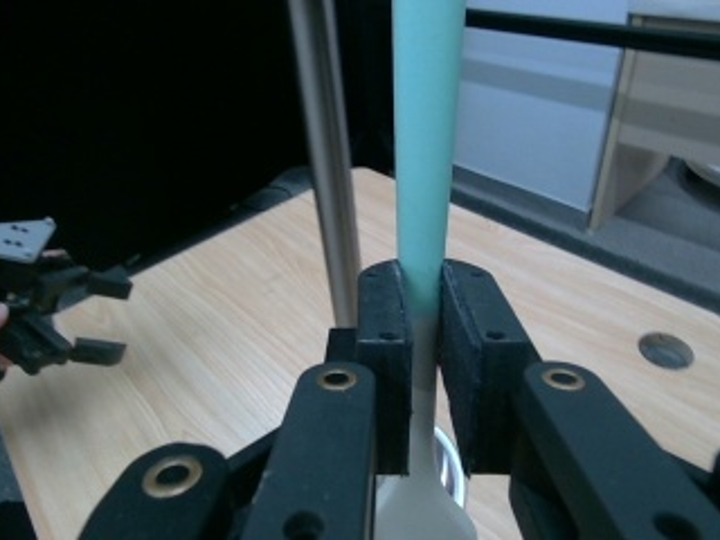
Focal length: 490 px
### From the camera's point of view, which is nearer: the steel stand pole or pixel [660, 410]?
The steel stand pole

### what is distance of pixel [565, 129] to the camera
1492 mm

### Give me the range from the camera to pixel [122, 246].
1338 mm

